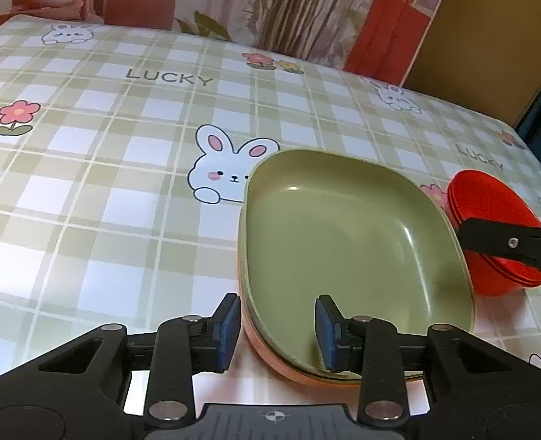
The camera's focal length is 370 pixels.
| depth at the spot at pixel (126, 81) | 33.6 cm |
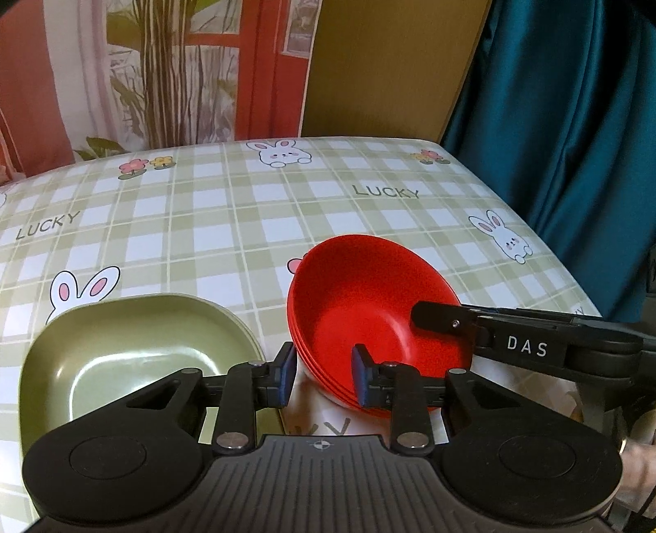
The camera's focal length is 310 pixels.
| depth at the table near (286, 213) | 30.5 cm |
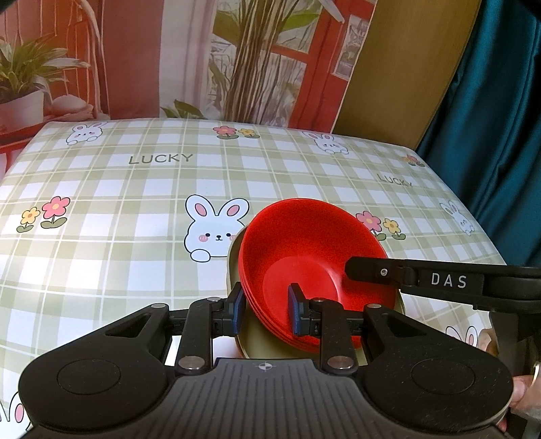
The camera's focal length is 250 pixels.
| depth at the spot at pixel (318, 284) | 19.2 cm |
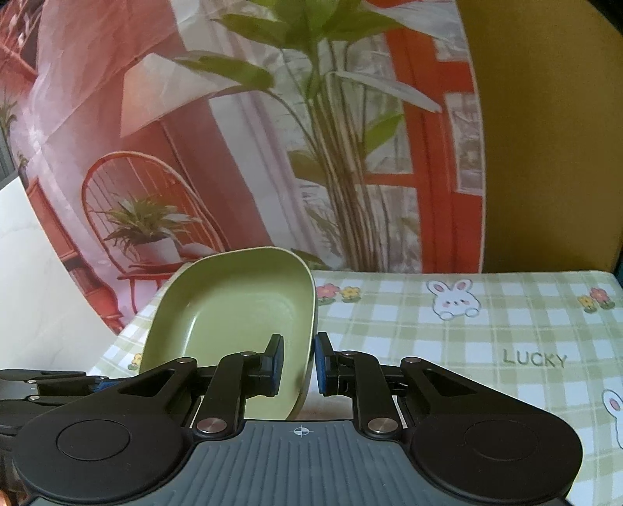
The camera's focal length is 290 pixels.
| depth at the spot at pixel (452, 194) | 37.7 cm |
